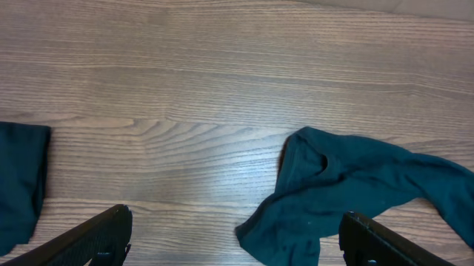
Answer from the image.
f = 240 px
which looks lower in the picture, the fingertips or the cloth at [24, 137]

the fingertips

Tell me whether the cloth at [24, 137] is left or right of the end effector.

left

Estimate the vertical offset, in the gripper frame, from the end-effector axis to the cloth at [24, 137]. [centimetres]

down 7.2 cm

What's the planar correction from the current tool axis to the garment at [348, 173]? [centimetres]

right 17.5 cm, down 15.1 cm

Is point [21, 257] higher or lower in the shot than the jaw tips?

lower

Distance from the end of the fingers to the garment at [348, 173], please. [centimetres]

33.6 cm

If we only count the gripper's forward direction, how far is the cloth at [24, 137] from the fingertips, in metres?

0.210 m

